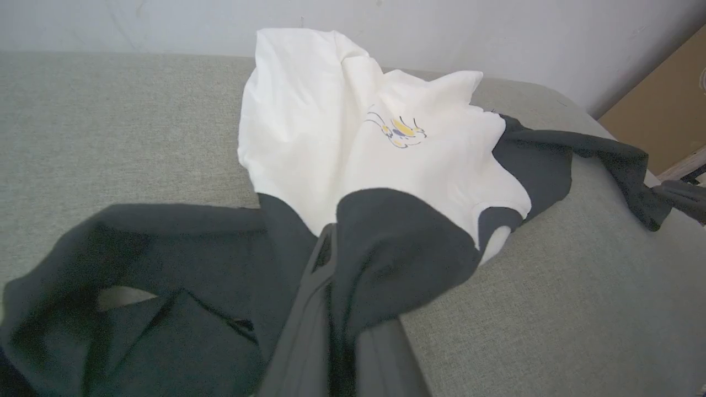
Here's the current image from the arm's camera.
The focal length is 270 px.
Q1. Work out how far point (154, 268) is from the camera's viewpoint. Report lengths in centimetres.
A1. 15.6 cm.

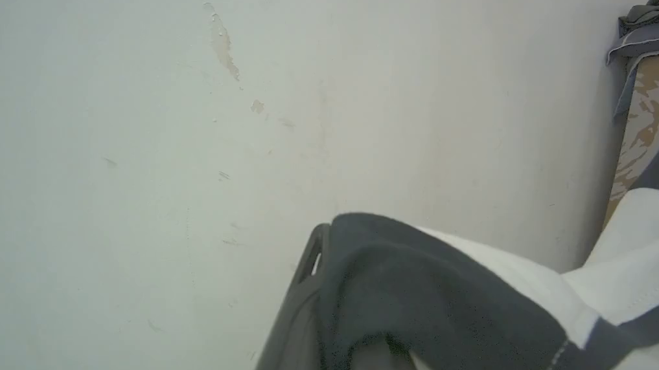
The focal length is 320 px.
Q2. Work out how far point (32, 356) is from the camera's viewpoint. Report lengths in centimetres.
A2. 36.7 cm.

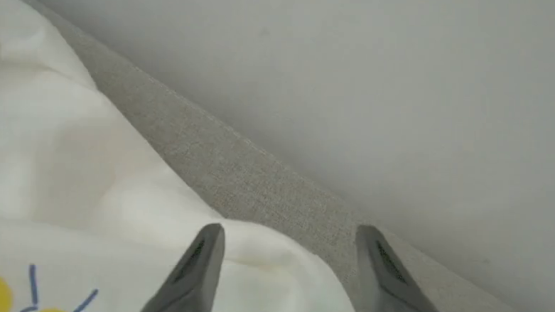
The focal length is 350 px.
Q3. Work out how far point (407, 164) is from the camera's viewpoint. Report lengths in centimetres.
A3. 27.9 cm.

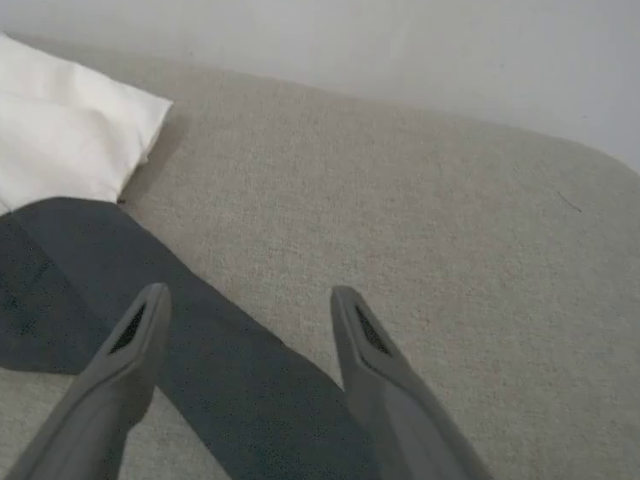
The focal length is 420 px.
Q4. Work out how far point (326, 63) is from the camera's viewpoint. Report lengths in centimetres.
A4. 45.4 cm.

